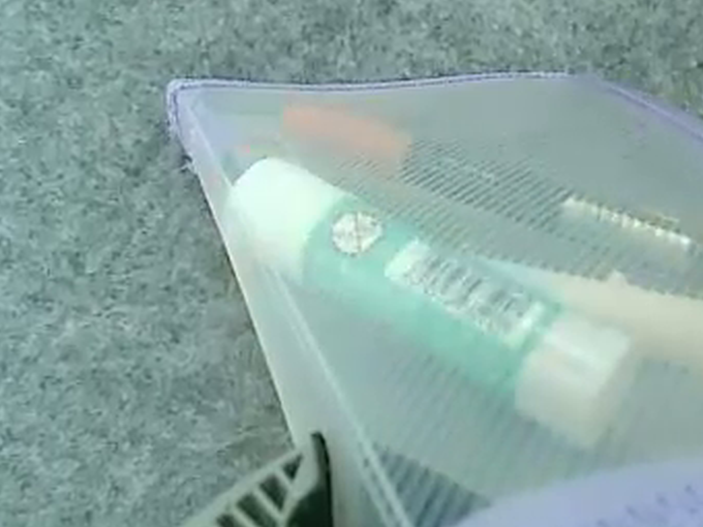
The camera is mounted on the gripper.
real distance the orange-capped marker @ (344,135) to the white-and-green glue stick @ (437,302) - 82 mm.
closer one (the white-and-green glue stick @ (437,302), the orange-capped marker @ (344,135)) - The white-and-green glue stick.
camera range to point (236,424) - 263 mm.
